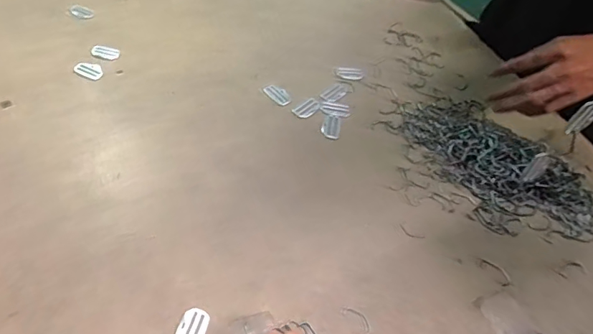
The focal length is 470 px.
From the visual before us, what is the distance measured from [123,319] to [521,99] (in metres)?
0.572

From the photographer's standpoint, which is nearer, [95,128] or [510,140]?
[95,128]

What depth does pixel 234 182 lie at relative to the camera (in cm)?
60.8

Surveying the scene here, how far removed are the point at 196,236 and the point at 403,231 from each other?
0.839 ft

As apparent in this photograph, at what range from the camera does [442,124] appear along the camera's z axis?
2.393ft

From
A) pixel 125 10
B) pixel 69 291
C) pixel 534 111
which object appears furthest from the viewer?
pixel 125 10

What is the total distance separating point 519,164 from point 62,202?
593 mm

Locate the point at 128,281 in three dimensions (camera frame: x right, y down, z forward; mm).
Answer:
(-185, 127, 487)

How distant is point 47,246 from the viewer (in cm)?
49.1

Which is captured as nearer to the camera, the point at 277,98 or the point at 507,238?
the point at 507,238

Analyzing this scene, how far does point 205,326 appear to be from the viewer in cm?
47.9

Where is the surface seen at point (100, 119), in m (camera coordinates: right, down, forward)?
(-0.278, -0.068, 0.624)

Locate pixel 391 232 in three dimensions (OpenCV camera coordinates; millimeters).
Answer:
(111, 80, 602)

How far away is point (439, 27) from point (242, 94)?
0.394m

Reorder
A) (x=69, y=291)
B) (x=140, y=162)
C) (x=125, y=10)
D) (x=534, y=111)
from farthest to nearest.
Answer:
1. (x=125, y=10)
2. (x=534, y=111)
3. (x=140, y=162)
4. (x=69, y=291)

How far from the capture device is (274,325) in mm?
499

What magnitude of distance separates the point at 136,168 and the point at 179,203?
0.257 feet

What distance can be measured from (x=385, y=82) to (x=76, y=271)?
539mm

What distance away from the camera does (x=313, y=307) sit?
51.6cm

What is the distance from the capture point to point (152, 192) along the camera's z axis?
57.0cm

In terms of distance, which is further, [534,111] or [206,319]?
[534,111]

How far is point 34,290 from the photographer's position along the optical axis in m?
0.459

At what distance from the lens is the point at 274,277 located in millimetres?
528
